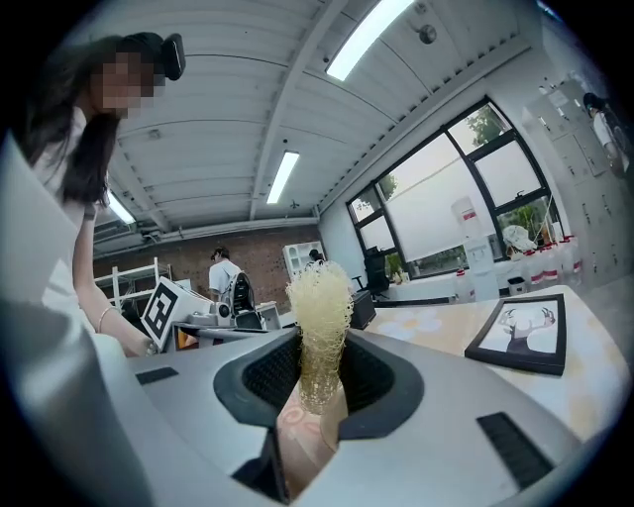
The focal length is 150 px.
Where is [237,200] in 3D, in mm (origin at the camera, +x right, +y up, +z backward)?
(-1723, 1122, -2795)

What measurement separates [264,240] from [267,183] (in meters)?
1.45

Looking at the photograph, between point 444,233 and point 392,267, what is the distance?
120.2 centimetres

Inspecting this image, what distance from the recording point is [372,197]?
306.4cm

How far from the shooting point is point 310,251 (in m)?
3.83

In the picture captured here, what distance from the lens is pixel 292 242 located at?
3.93 metres

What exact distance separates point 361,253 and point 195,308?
10.979 feet

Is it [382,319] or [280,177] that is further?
[280,177]

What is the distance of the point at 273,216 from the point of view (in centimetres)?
397.0

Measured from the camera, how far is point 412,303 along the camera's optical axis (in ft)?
7.69

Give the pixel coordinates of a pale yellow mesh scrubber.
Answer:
(319, 312)

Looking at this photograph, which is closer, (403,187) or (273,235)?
(403,187)

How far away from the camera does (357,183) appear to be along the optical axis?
3092 millimetres

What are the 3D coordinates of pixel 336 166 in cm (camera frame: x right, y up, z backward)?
(33.5, 175.7, -274.5)

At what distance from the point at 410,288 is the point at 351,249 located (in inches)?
63.42

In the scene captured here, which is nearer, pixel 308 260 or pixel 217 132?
pixel 217 132

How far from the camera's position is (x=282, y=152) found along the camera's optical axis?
2065mm

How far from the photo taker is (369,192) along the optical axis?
3090 millimetres
